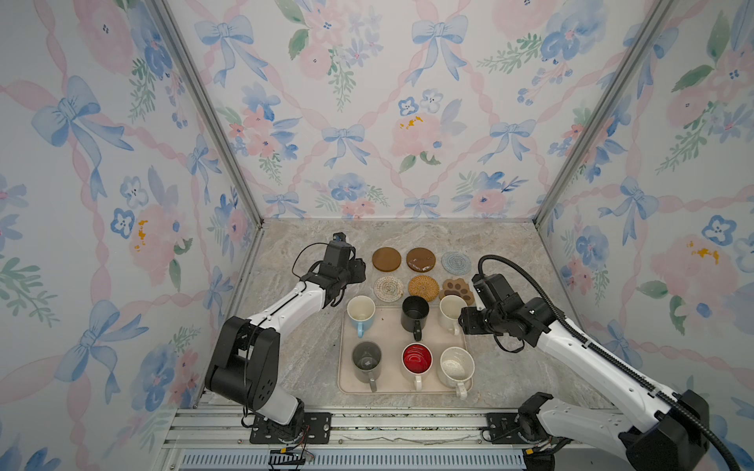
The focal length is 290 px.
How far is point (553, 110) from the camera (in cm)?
91.7
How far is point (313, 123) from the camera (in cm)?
95.0
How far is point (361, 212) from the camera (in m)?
1.237
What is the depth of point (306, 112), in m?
0.923
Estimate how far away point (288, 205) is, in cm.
121.1
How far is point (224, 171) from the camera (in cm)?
102.6
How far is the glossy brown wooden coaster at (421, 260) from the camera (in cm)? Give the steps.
Physical size ≈ 10.8 cm
Opposite edges: (407, 260), (435, 260)
Apparent size = 435 − 407 = 28 px
Depth = focal length × physical size / apparent size = 290 × 10.8 / 28 = 111.9 cm
